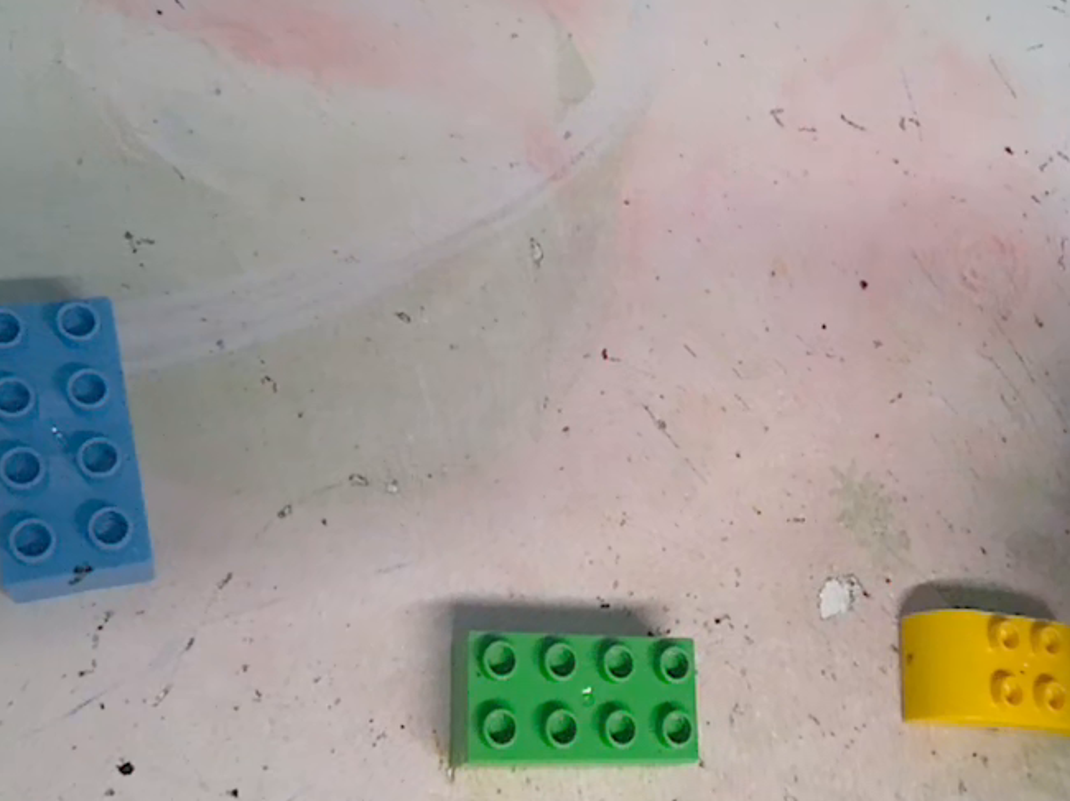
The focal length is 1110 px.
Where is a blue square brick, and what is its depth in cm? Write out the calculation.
Pixel: (43, 349)
Edges: (36, 303), (79, 589)
Apparent size = sqrt((79 - 36)**2 + (589 - 303)**2) = 289 px
True size ~ 6.5 cm
Distance = focal length * true size / apparent size = 1110 * 6.5 / 289 = 25.0 cm
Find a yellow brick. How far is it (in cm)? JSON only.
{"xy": [988, 663], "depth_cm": 33.8}
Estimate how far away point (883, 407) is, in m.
0.372
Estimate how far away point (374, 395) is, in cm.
30.9
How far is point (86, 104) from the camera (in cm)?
30.0
